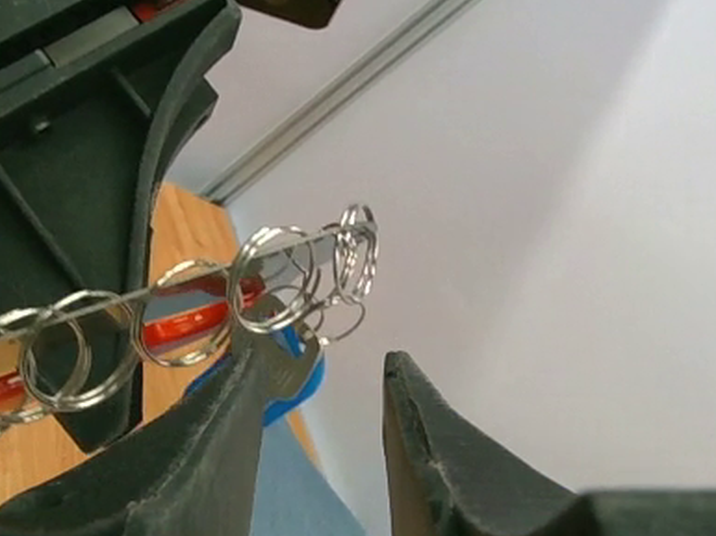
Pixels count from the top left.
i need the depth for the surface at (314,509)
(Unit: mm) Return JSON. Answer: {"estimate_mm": 762}
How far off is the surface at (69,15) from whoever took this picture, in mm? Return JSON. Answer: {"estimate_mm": 181}
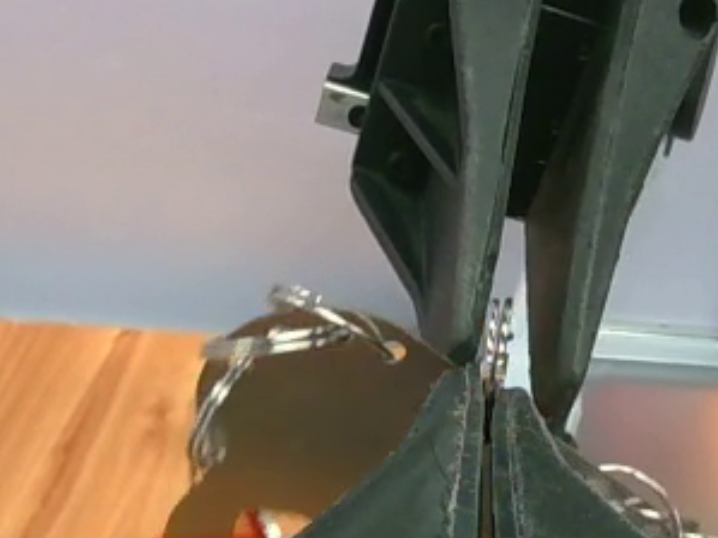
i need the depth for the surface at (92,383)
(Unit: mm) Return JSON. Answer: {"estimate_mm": 776}
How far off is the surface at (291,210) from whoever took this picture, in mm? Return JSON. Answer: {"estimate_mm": 830}
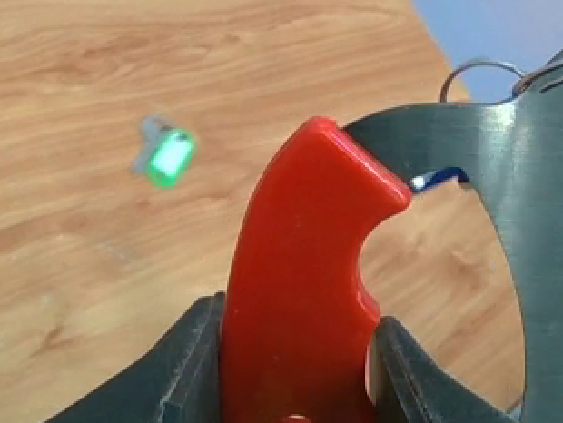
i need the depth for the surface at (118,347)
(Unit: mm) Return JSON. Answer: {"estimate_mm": 410}
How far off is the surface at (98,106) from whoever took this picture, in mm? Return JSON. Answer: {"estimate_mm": 479}
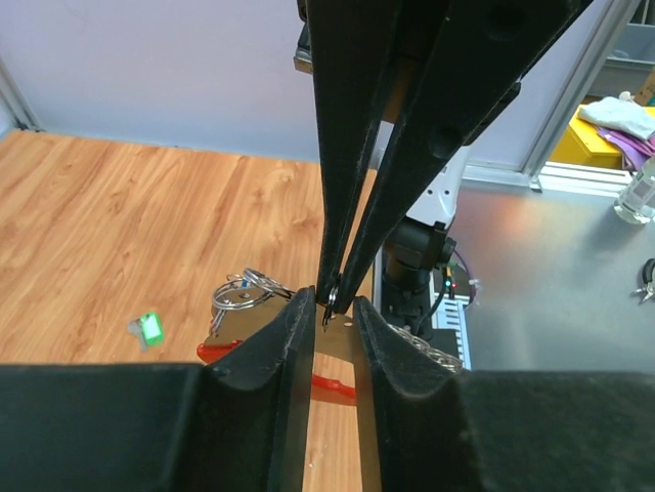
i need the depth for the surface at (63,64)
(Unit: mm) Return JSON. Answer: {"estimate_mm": 716}
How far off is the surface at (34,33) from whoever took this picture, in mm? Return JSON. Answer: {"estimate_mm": 680}
